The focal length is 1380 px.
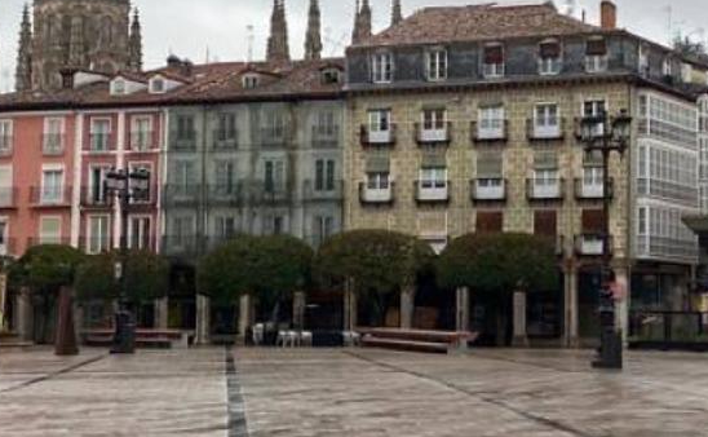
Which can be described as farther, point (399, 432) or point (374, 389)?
point (374, 389)

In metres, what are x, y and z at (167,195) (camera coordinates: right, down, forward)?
(-9.40, -1.14, 69.05)

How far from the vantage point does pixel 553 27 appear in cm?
6546

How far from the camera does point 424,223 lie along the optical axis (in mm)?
65506

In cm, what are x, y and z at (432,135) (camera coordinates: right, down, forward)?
(365, -393, 6565)

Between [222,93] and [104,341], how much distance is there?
71.2 feet

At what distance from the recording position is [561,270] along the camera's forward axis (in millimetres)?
61961

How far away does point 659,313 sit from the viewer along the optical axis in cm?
4827

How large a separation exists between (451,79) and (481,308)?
10.8 m

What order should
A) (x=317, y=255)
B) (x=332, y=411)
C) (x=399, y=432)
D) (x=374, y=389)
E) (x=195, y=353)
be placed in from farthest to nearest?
(x=317, y=255) → (x=195, y=353) → (x=374, y=389) → (x=332, y=411) → (x=399, y=432)

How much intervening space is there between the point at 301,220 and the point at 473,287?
10.7m

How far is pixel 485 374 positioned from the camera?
1160 inches

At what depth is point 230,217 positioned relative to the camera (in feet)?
224

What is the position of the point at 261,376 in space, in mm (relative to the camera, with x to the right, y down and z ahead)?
(-1874, 3206, 27923)

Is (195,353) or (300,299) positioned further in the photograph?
(300,299)

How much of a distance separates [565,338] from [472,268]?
5415 millimetres

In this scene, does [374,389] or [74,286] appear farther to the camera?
[74,286]

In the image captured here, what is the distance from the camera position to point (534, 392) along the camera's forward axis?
76.0ft

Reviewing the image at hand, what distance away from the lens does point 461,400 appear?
20753 millimetres

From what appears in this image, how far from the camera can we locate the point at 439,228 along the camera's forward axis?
65.2m

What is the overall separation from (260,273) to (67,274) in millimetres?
9212

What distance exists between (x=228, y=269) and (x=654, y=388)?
38314 millimetres

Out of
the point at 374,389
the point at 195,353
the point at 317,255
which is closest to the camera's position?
the point at 374,389
